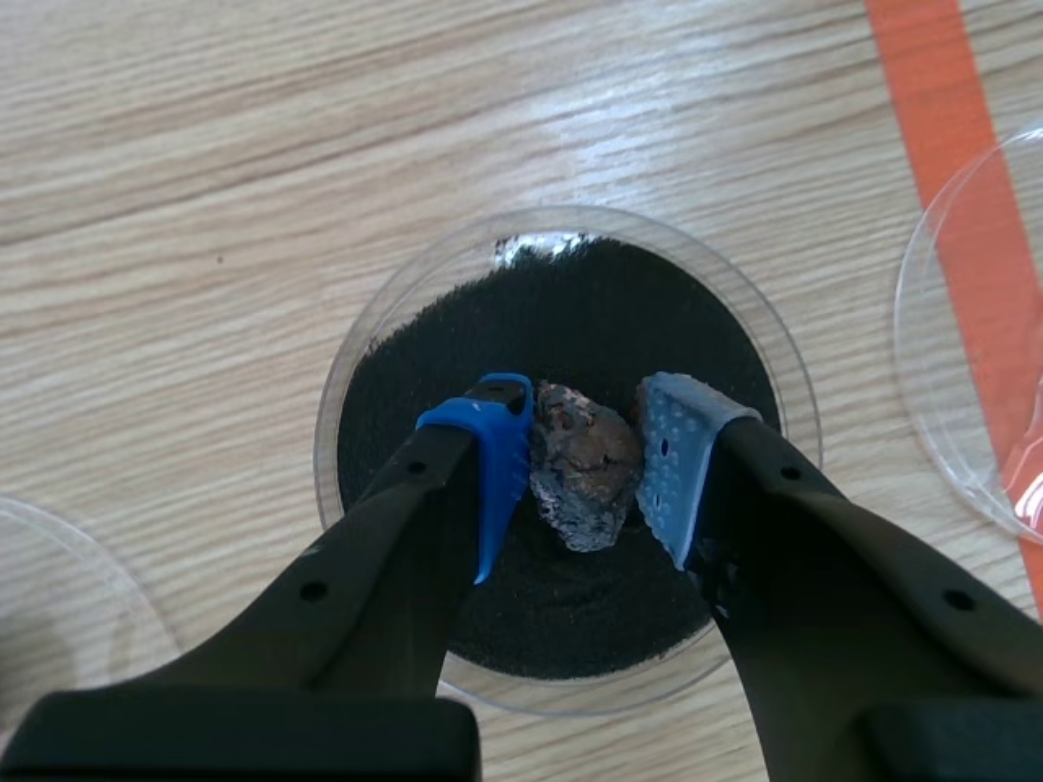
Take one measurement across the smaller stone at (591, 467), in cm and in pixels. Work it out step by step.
Physical size ≈ 2.5 cm
Edges: (532, 465), (641, 470)
Size in pixels = √((641 - 532)² + (470 - 465)²) = 109 px
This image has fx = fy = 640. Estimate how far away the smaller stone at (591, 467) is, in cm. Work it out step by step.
Depth = focal length × physical size / size in pixels = 640 × 2.5 / 109 = 14.7 cm
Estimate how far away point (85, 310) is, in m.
0.12
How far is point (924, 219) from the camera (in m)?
0.13
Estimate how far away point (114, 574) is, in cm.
12.0
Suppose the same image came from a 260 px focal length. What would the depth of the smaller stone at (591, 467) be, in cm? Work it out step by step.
Depth = focal length × physical size / size in pixels = 260 × 2.5 / 109 = 6.0 cm
